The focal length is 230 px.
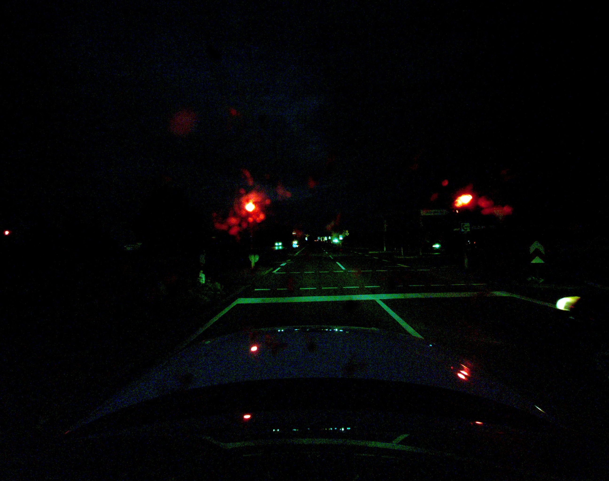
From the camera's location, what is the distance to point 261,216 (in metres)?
12.0

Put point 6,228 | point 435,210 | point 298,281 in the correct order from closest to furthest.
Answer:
point 298,281 → point 6,228 → point 435,210

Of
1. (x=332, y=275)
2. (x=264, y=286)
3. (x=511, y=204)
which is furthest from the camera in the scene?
(x=511, y=204)

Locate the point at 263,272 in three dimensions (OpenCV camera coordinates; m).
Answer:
(-2.13, 1.55, 10.85)

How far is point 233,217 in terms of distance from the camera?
121 ft

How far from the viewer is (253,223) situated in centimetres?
1176

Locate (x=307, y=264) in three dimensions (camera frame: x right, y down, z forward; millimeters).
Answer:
(-95, 1611, 14849)

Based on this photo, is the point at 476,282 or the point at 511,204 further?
the point at 511,204

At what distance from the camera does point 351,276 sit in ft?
31.0

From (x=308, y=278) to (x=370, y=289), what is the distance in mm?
2896

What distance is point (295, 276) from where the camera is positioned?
31.6 feet

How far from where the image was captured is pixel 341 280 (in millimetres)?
8583

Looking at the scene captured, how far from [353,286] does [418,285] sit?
6.79 ft

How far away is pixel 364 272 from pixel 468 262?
7.65 m

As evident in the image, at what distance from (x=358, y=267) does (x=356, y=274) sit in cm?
259

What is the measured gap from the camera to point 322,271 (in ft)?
36.6

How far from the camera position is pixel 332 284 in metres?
7.81

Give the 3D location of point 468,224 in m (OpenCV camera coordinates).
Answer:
(7.85, -0.69, 11.17)

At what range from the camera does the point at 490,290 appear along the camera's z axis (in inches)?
254

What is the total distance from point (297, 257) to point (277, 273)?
1062 cm

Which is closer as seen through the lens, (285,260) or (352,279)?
(352,279)

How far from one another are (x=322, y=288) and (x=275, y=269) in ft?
17.4

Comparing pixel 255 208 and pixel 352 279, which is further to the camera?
pixel 255 208
